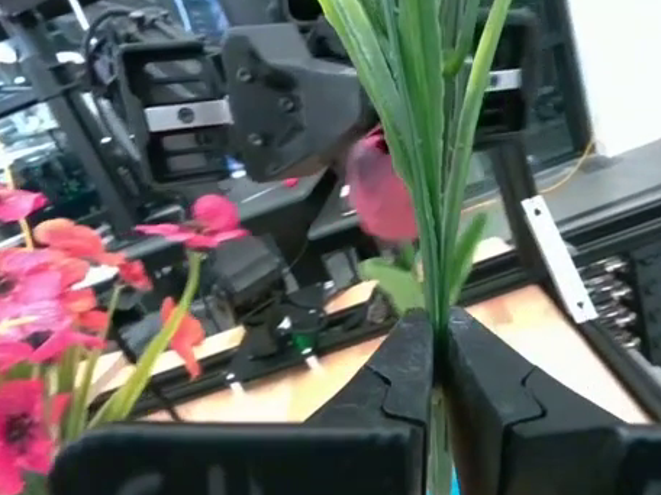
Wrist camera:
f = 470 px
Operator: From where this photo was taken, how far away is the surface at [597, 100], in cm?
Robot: It's roughly 292.7cm from the lens.
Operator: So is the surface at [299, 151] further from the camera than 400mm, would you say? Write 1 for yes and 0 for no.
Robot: 0
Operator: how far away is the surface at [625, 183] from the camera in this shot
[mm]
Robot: Approximately 2588mm.
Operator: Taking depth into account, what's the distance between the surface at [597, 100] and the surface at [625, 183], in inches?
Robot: 26.9in
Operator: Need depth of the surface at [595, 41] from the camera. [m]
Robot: Depth: 2.811m.
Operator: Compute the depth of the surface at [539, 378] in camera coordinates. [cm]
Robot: About 6.9cm from the camera.
